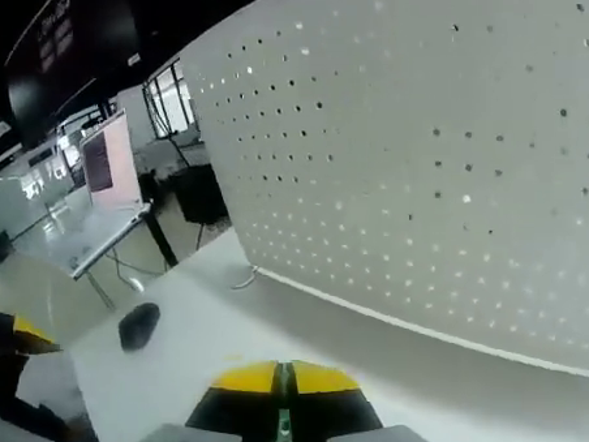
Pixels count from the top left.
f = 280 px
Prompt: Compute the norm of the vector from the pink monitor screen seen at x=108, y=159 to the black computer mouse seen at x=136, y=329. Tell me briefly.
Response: Straight line: 18.6 inches.

